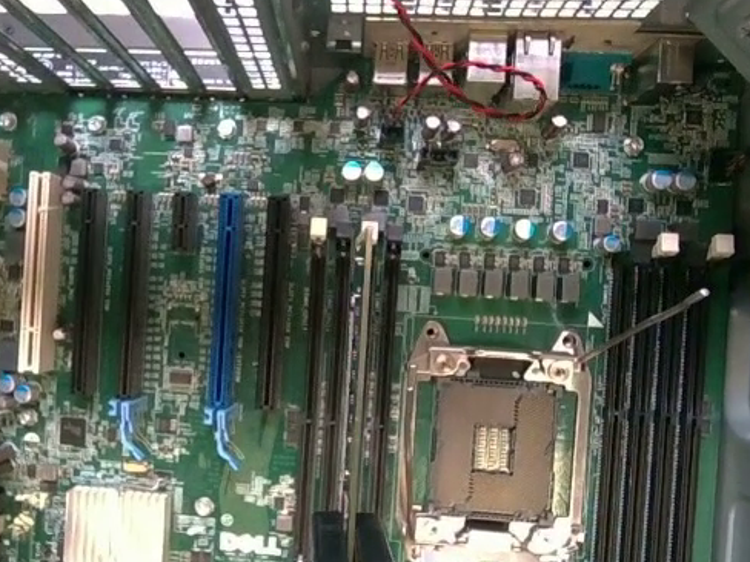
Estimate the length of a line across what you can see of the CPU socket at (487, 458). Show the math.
Actual size ≈ 7.7 cm
Opposite edges: (400, 454), (585, 464)
Apparent size = √((585 − 400)² + (464 − 454)²) = 185 px
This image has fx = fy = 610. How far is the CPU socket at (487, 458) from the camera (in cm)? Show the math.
Depth = focal length × actual size ÷ apparent size = 610 × 7.7 ÷ 185 = 25.4 cm
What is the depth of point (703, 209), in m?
0.247
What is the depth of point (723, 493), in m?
0.243
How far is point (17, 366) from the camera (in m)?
0.267
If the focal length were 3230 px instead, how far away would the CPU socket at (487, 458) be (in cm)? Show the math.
Depth = focal length × actual size ÷ apparent size = 3230 × 7.7 ÷ 185 = 134.4 cm
